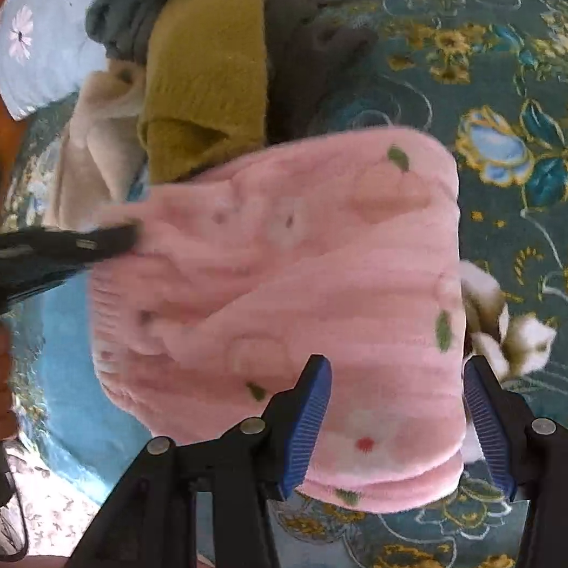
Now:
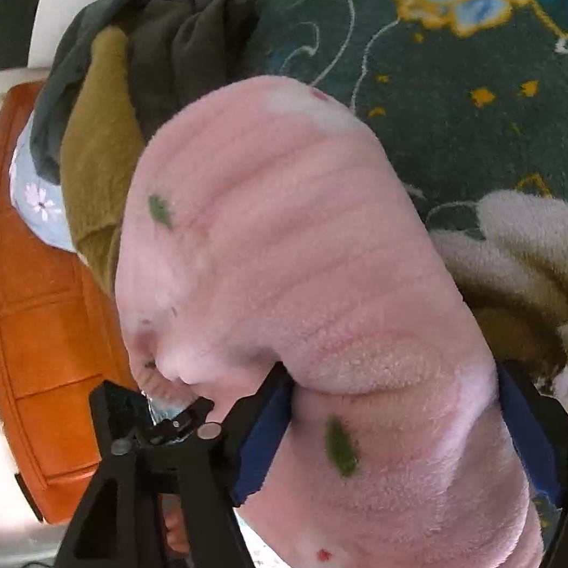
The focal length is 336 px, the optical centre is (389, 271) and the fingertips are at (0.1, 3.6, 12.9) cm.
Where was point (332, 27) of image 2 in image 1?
[411, 119]
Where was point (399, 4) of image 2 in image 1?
[458, 139]
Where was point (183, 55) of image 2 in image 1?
[320, 51]
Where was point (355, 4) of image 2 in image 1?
[432, 117]
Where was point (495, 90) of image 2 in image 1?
[484, 216]
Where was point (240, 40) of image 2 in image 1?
[339, 68]
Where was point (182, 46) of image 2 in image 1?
[319, 44]
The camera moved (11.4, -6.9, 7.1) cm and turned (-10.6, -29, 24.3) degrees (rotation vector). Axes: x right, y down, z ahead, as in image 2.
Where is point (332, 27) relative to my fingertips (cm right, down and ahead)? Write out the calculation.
In image 1: (411, 119)
Lens distortion: noticeable, but triangulation still works here
Without the rotation = (411, 119) rotated by (10.6, 29, -24.3) degrees = (509, -25)
Shift in x = 509 - 332 = 177 px
Pixels from centre = 509 - 389 = 120 px
Depth = (focal length * move right - pixels from centre * move ahead) / shift = (336 * 11.4 - 120 * 7.1) / 177 = (3830.4 - 852) / 177 = 2978.4 / 177 = 16.8 cm
Right of the camera ~ -3.5 cm
Down from the camera ~ -15.3 cm
From the fingertips = (right, down, depth) - fingertips = (-3.5, -15.3, 16.8) - (0.1, 3.6, 12.9) = (-3.6, -18.9, 3.9) cm
Between the fingers? no
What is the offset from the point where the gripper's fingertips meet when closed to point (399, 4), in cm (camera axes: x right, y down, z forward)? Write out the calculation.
In image 1: (458, 139)
Lens distortion: noticeable, but triangulation still works here
Without the rotation = (458, 139) rotated by (10.6, 29, -24.3) degrees = (582, -50)
Shift in x = 582 - 399 = 183 px
Pixels from centre = 582 - 389 = 193 px
Depth = (focal length * move right - pixels from centre * move ahead) / shift = (336 * 11.4 - 193 * 7.1) / 183 = (3830.4 - 1370.3) / 183 = 2460.1 / 183 = 13.4 cm
Right of the camera ~ 0.5 cm
Down from the camera ~ -13.9 cm
From the fingertips = (right, down, depth) - fingertips = (0.5, -13.9, 13.4) - (0.1, 3.6, 12.9) = (0.4, -17.5, 0.5) cm
Between the fingers? no
